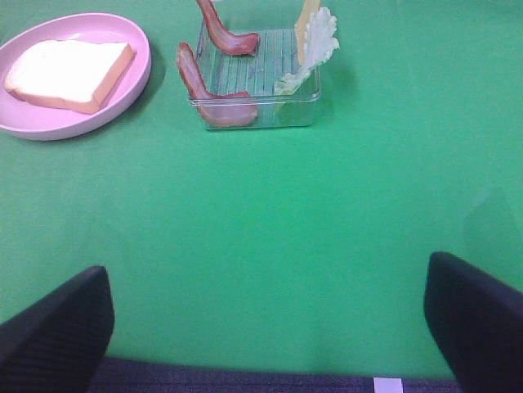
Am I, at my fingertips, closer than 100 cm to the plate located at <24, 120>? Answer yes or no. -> Yes
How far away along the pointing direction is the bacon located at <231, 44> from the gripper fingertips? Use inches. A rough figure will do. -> About 17 in
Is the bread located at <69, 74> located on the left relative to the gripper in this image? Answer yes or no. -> Yes
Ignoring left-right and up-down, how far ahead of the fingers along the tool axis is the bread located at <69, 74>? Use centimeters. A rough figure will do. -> About 39 cm
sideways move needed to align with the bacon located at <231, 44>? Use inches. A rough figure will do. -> 1 in left
